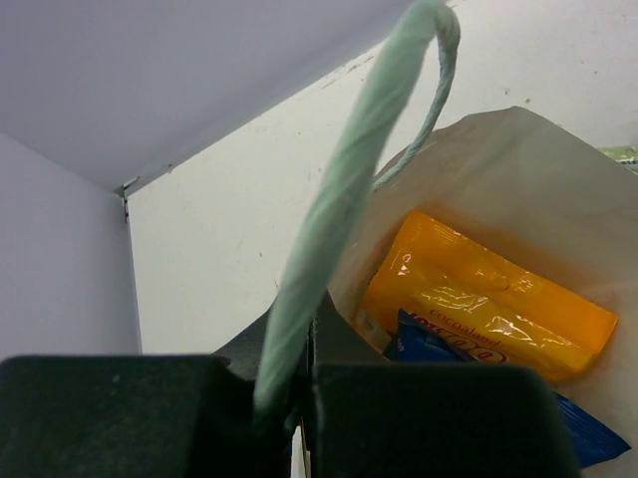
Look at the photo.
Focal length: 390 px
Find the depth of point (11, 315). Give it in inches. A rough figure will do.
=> 17
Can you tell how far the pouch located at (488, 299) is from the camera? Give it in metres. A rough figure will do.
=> 0.22
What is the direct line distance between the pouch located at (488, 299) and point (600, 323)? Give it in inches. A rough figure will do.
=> 2
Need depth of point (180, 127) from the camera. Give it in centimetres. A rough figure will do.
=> 62
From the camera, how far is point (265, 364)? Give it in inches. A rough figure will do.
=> 3
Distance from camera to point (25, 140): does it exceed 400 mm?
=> Yes
